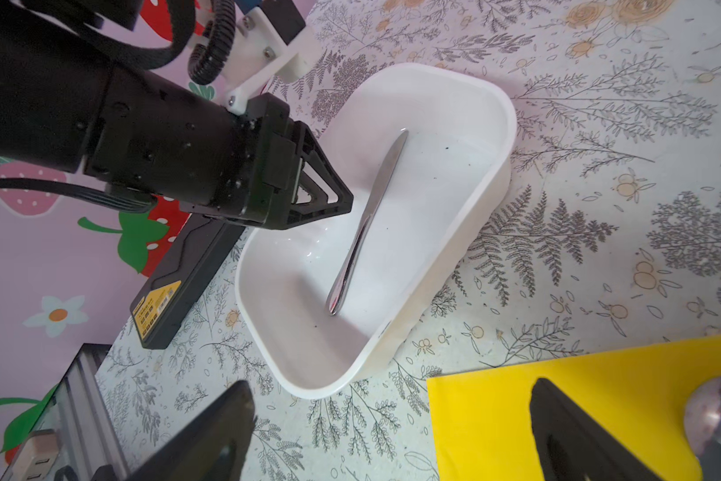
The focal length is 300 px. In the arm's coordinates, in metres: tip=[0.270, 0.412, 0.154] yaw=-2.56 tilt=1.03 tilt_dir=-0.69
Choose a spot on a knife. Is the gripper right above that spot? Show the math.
Knife: at (367, 217)
Spot straight below the gripper: (478, 398)
Error right in the image: about -0.088 m
Error up in the image: about 0.151 m
Image right, in the arm's axes = (cos(yaw), sin(yaw)) = (cos(-2.56), sin(-2.56)) = (-0.836, -0.549)
Image up, in the arm's axes = (-sin(yaw), cos(yaw)) = (0.549, -0.836)
Move = error right * image right + error up * image up = -0.088 * (-0.836, -0.549) + 0.151 * (0.549, -0.836) = (0.156, -0.078) m
Goal = tip + move = (0.270, 0.412) + (0.156, -0.078) = (0.426, 0.334) m
Length of the move = sqrt(0.156^2 + (-0.078)^2) = 0.174 m
Lined up (within 0.02 m)? 0.174 >= 0.02, so no
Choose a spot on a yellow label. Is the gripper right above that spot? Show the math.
Yellow label: at (168, 291)
Spot straight below the gripper: (478, 398)
Error right in the image: about -0.366 m
Error up in the image: about 0.115 m
Image right, in the arm's axes = (cos(yaw), sin(yaw)) = (cos(-2.56), sin(-2.56)) = (-0.836, -0.549)
Image up, in the arm's axes = (-sin(yaw), cos(yaw)) = (0.549, -0.836)
Move = error right * image right + error up * image up = -0.366 * (-0.836, -0.549) + 0.115 * (0.549, -0.836) = (0.369, 0.105) m
Goal = tip + move = (0.270, 0.412) + (0.369, 0.105) = (0.639, 0.517) m
Length of the move = sqrt(0.369^2 + 0.105^2) = 0.384 m
Lined up (within 0.02 m)? 0.384 >= 0.02, so no
